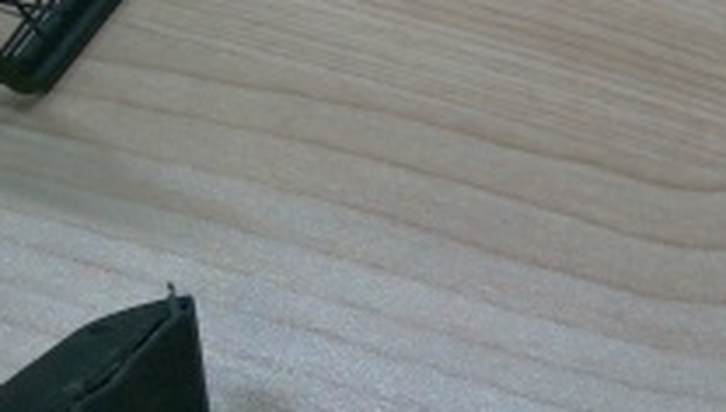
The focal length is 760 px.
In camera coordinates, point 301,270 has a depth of 11.3 centimetres.
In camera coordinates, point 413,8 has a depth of 13.7 centimetres.
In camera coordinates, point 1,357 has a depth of 11.3 centimetres.
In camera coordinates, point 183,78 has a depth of 13.6 centimetres.
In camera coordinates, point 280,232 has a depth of 11.7 centimetres.
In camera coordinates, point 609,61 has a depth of 12.4 centimetres.
